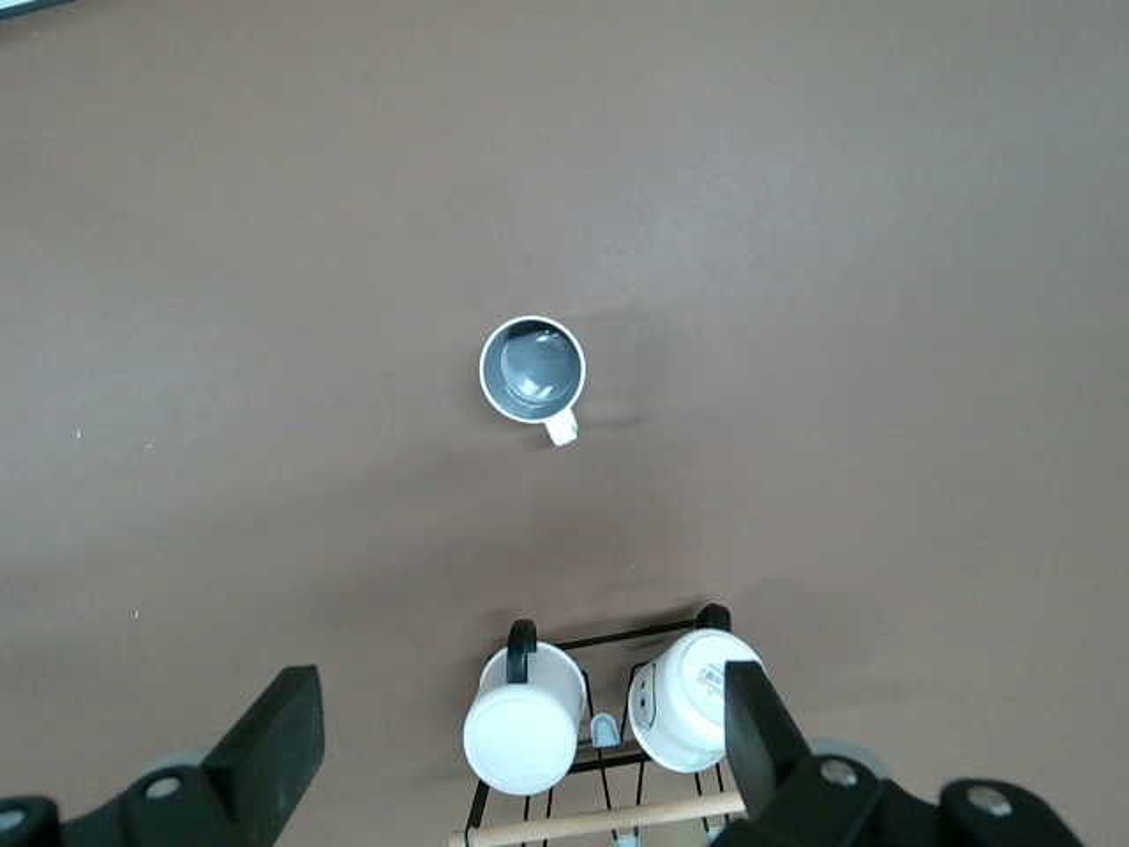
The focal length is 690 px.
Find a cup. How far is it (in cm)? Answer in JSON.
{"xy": [676, 697], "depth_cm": 50.5}
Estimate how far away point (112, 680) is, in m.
0.675
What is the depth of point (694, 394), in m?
0.611
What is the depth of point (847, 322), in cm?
59.5
